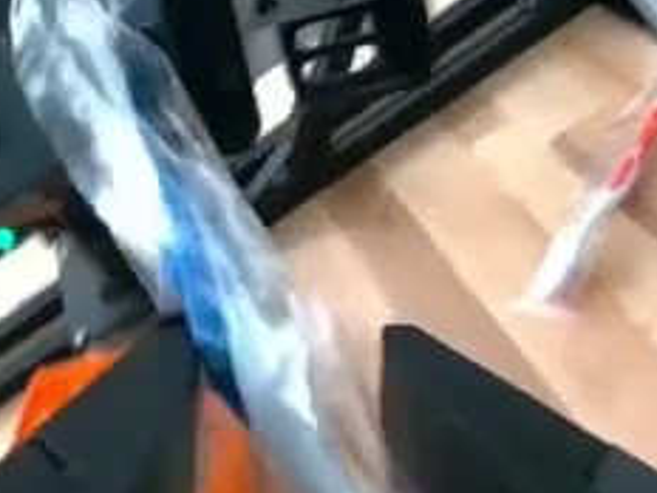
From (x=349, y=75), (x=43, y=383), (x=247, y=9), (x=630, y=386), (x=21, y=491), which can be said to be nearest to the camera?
(x=21, y=491)

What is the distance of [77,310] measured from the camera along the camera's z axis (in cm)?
67.0

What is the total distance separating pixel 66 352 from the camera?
0.68 meters

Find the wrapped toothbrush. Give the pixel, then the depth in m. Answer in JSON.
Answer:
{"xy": [179, 273], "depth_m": 0.108}

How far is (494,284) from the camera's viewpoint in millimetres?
537

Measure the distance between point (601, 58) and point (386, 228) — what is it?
0.587 feet

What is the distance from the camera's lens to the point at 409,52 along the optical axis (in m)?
0.24

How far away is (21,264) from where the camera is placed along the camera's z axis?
2.633 ft

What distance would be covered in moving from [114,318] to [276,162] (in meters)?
0.16

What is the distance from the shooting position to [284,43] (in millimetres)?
229

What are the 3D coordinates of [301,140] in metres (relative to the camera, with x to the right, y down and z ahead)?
(-0.022, -0.077, 0.664)

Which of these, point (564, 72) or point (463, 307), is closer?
point (463, 307)

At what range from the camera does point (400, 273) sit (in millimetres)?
580

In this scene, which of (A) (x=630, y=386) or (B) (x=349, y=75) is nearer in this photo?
(B) (x=349, y=75)

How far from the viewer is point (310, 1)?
22.8cm

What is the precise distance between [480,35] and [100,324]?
1.130 feet

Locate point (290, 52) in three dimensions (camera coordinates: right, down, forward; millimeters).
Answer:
(-10, -49, 230)
